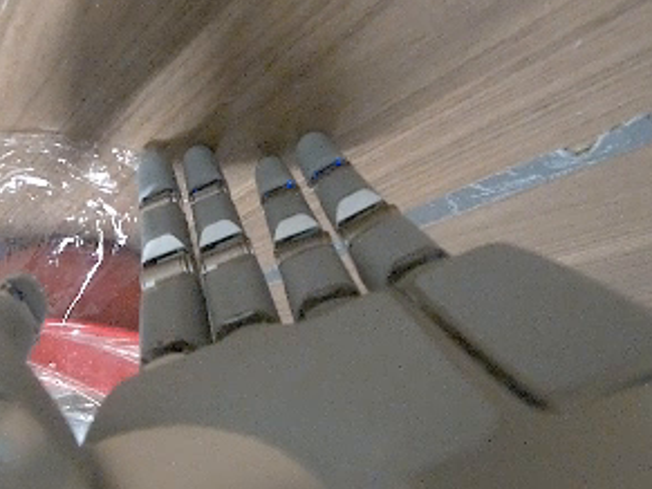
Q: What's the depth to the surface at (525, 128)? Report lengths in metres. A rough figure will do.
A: around 0.21m
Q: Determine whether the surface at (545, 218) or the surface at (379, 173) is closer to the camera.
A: the surface at (379, 173)
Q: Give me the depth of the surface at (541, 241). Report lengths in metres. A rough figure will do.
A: around 0.29m
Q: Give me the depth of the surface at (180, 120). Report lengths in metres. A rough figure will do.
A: around 0.18m
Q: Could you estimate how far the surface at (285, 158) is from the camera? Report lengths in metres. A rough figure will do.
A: around 0.21m
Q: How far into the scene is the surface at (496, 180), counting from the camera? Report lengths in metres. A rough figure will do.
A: around 0.24m
